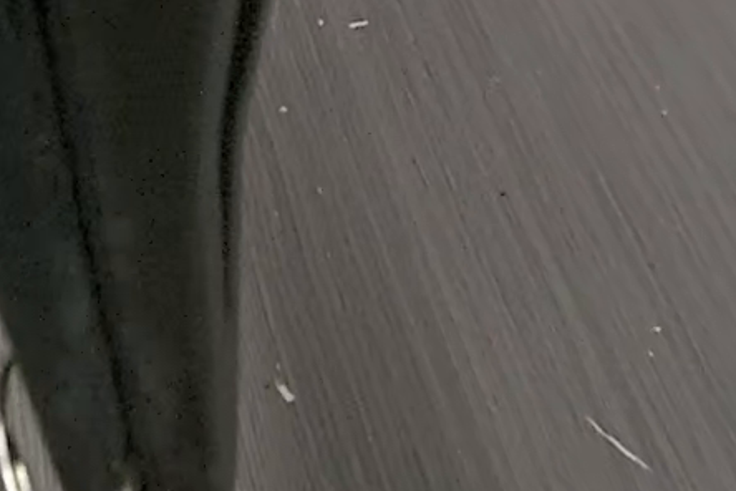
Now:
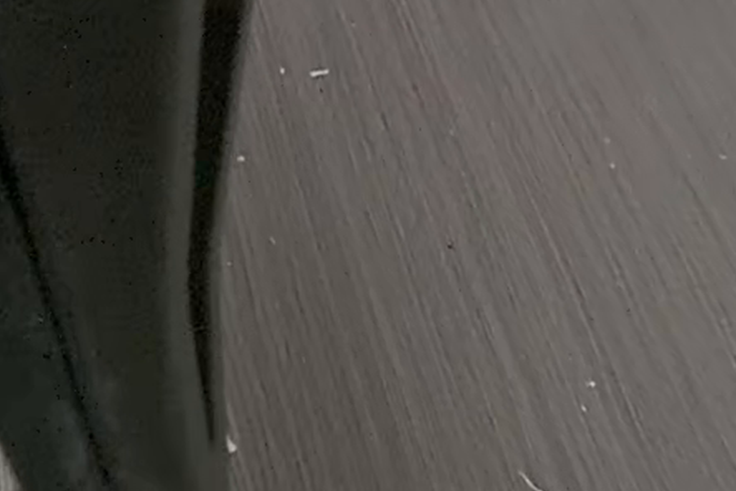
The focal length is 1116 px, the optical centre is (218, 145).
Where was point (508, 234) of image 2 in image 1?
[560, 181]
